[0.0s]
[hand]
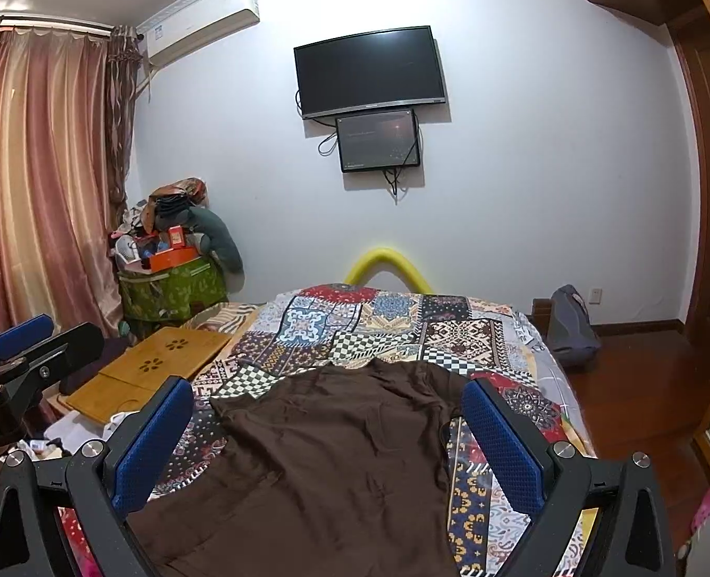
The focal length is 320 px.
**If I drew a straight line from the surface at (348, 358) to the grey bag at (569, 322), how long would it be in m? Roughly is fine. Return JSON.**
{"value_m": 1.2}

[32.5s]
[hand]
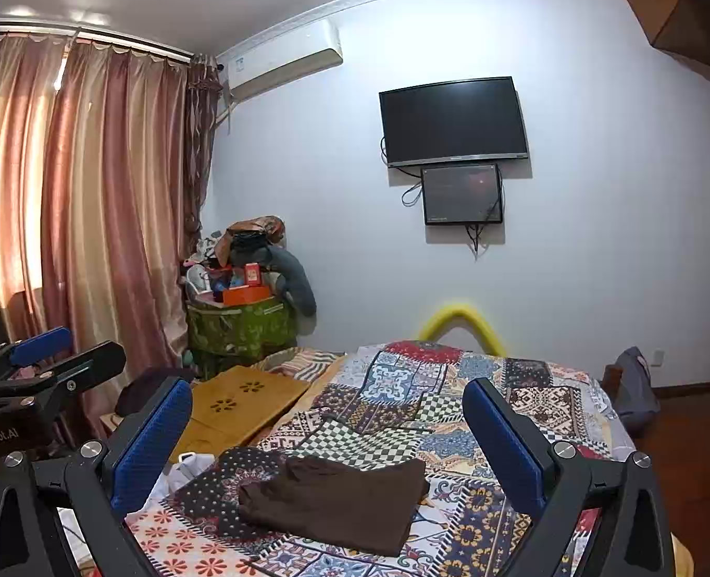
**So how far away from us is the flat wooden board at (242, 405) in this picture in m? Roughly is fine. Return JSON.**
{"value_m": 0.9}

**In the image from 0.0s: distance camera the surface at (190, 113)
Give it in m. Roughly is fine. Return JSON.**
{"value_m": 1.6}

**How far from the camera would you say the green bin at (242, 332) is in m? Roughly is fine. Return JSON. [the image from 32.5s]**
{"value_m": 1.7}

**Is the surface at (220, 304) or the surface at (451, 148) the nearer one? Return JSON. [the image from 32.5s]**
{"value": "surface at (451, 148)"}

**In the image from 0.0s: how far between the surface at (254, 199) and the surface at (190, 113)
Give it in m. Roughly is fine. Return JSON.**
{"value_m": 0.8}

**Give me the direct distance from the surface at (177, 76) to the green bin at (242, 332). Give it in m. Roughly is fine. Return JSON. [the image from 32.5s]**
{"value_m": 1.9}

